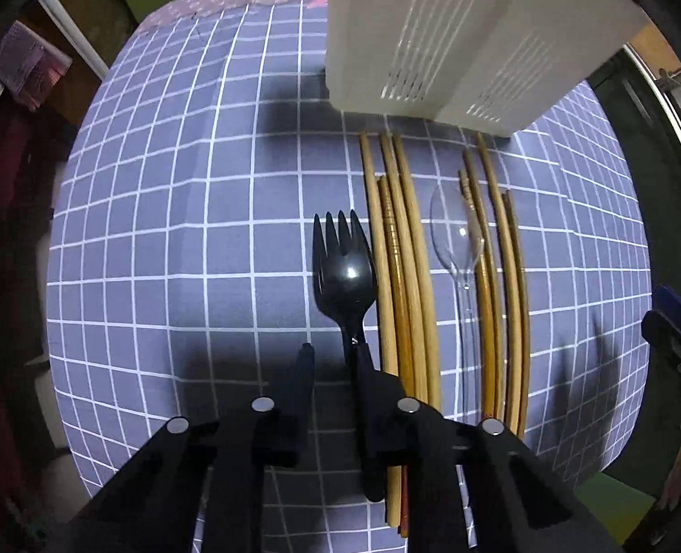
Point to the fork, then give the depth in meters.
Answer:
[344,278], 0.116 meters

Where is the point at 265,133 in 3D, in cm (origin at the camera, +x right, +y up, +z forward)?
(-3.8, 7.5, 12.7)

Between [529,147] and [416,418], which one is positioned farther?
[529,147]

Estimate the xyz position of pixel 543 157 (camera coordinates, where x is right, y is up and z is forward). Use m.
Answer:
(0.141, 0.084, 0.141)

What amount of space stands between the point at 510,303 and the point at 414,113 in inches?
4.51

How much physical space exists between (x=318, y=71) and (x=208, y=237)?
0.384 ft

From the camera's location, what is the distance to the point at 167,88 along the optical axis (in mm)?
126

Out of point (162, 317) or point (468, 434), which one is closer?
point (468, 434)

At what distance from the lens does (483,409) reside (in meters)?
0.120

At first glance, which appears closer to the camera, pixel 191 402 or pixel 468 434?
pixel 468 434

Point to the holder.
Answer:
(449, 54)

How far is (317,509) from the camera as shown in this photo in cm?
10.9

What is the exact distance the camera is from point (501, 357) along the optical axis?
0.122 meters

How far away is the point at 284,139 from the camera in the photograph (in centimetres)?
12.7

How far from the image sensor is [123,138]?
0.121 metres

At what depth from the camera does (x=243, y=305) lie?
118 mm

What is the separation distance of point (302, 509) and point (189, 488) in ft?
0.308

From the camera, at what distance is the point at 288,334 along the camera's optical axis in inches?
4.64

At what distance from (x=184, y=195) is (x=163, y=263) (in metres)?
0.036
